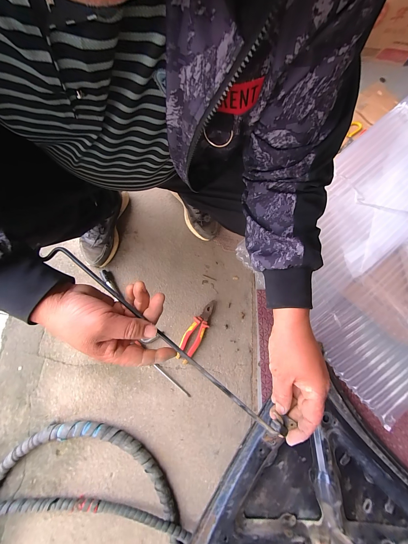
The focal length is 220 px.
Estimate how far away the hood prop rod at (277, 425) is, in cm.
28.8
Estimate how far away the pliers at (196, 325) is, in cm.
69.0
